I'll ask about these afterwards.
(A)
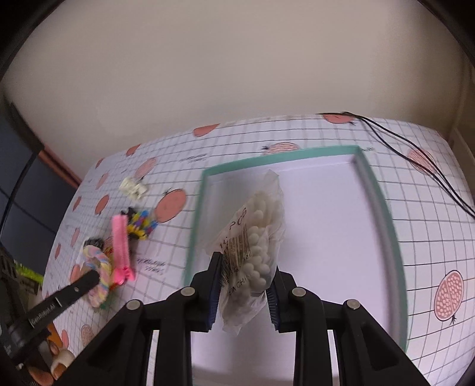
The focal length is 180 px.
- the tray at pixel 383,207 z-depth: 0.156 metres
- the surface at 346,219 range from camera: 0.187 metres
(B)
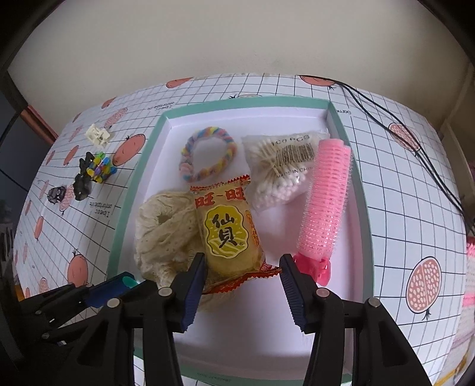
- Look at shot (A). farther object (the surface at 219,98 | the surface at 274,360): the surface at 219,98
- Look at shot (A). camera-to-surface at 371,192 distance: 0.182 metres
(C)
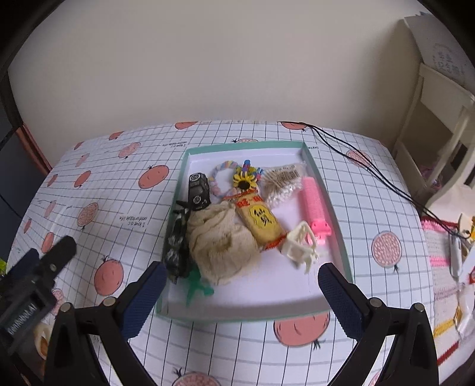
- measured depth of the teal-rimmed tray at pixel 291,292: 0.201 metres
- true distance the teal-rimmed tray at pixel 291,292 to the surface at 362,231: 0.150 metres
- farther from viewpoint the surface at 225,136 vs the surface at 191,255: the surface at 225,136
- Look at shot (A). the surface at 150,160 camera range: 0.409 metres
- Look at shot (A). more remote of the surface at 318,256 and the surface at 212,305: the surface at 318,256
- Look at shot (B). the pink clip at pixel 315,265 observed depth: 0.111 metres
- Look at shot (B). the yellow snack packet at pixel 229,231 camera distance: 0.120 metres
